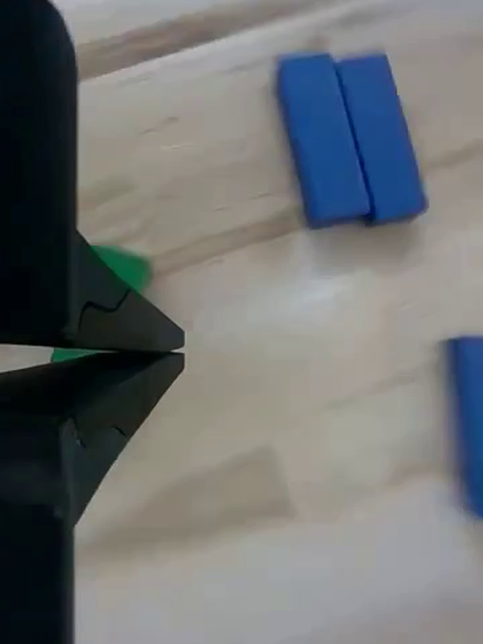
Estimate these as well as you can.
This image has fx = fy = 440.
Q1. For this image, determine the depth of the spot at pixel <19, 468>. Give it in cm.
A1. 4.6 centimeters

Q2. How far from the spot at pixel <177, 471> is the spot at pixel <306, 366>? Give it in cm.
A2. 7.0 centimeters

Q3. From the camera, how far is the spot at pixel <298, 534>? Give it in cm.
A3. 18.4 centimeters

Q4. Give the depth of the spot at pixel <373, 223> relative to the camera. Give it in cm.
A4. 18.7 centimeters

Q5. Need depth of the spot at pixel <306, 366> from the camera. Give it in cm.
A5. 19.0 centimeters

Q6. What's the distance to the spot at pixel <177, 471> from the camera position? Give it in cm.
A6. 18.3 centimeters

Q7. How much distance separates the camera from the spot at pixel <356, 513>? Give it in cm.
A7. 18.6 centimeters

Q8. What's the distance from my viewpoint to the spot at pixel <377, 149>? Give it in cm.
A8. 18.5 centimeters

